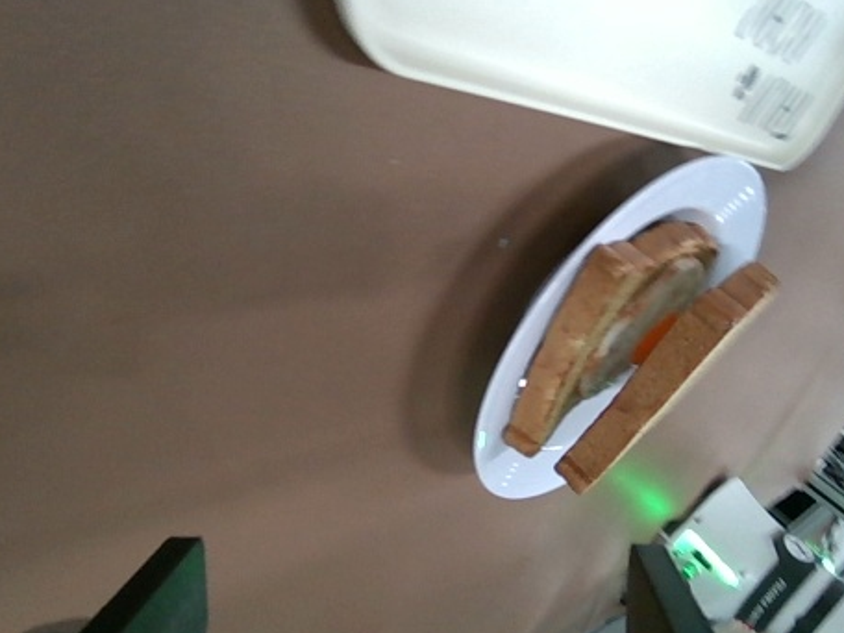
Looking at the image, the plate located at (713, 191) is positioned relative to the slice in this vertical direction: up.
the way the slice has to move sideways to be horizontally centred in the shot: left.
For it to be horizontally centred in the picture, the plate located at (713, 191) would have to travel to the left.
